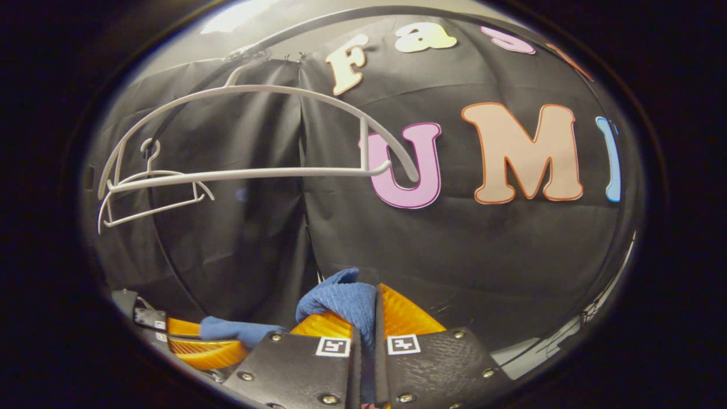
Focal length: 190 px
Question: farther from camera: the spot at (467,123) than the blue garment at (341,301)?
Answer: yes

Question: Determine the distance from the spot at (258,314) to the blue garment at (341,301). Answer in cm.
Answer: 88.8 centimeters

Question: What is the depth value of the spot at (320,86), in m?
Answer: 0.729 meters

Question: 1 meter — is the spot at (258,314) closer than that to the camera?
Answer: yes

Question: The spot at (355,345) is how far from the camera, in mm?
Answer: 60 millimeters

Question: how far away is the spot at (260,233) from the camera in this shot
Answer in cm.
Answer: 65.3 centimeters

